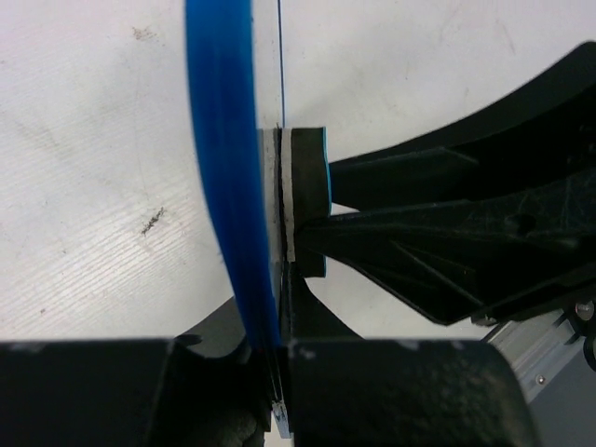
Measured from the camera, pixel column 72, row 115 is 30.6 centimetres away.
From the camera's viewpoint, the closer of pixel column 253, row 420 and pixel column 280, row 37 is pixel column 253, row 420.
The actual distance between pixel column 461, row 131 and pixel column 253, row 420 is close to 13.7 centimetres.
